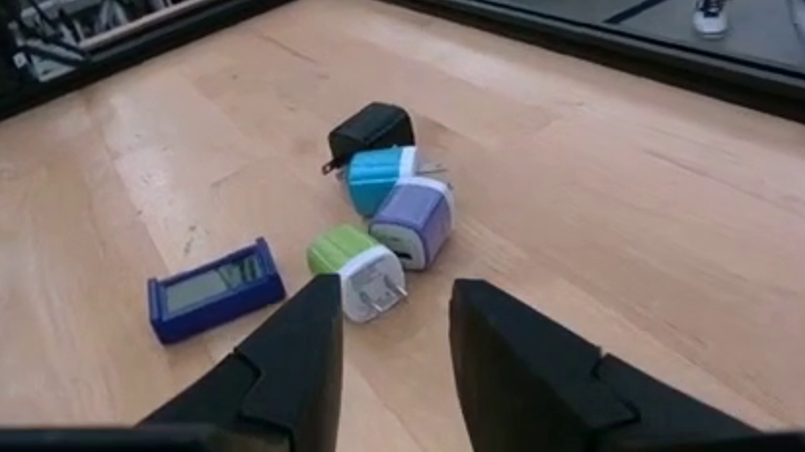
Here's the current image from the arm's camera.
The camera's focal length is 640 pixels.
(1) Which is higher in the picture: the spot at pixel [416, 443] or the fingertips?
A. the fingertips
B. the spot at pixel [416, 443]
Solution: A
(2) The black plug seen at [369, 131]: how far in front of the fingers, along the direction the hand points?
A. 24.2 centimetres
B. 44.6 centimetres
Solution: A
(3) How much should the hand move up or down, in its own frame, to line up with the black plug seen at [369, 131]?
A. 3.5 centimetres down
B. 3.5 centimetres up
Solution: A
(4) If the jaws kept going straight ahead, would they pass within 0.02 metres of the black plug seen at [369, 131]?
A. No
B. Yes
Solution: A
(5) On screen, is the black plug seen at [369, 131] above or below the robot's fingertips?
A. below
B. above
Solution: B
